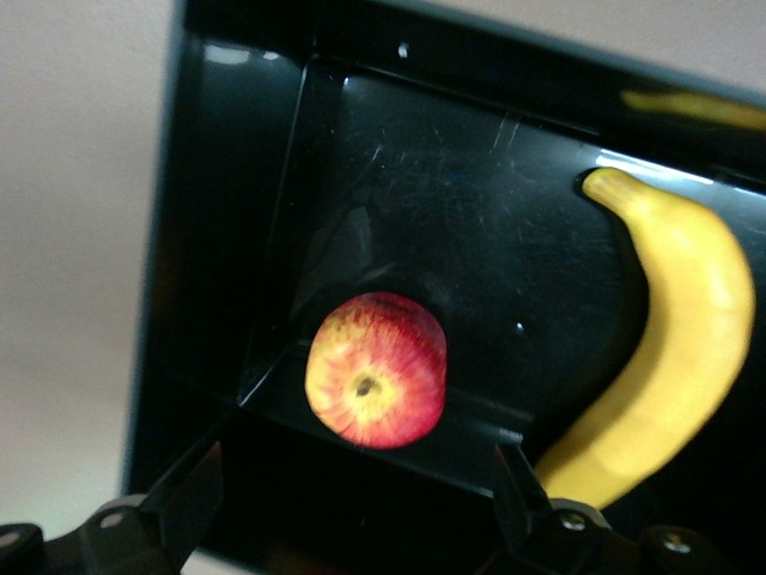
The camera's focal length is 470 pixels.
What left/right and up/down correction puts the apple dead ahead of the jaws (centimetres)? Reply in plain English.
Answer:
Relative to where the gripper currently aims, the apple lies 0.6 cm right and 2.4 cm up.
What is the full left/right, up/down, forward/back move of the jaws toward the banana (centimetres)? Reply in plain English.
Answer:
To touch the banana, the robot must shift its gripper 14.4 cm right, 3.8 cm up and 5.2 cm forward.
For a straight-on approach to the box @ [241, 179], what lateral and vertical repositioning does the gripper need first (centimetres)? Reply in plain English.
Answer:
The end effector points straight at the box after shifting 5.8 cm left and 11.0 cm up.
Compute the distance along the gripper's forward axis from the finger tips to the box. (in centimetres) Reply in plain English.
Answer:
Looking down the gripper's axis, the fingertips are behind the box by 6.1 cm.
